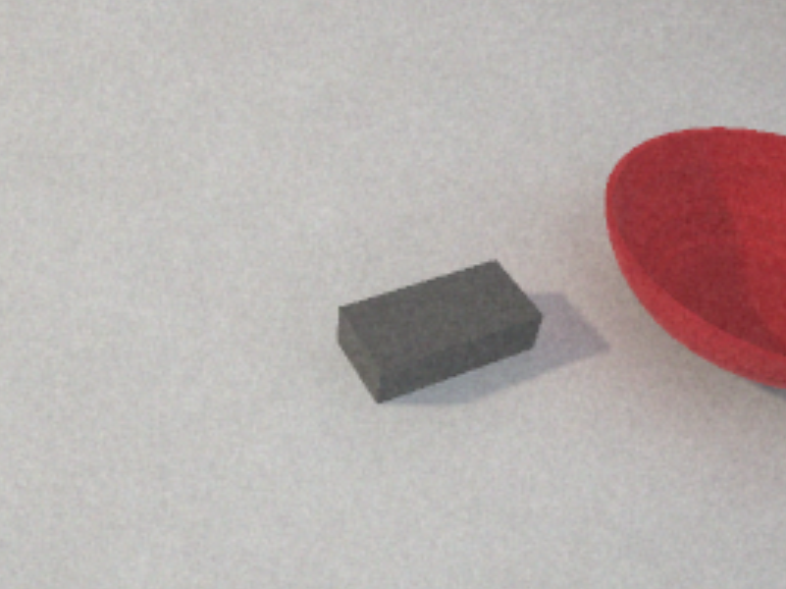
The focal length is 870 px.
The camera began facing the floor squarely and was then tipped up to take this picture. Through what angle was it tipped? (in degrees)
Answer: 46
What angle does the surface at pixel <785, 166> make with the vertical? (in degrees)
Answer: 26
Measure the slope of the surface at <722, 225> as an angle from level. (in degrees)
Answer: 37
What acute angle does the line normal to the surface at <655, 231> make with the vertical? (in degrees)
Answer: 42
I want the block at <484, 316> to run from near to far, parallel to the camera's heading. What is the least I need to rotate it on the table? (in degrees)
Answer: 57
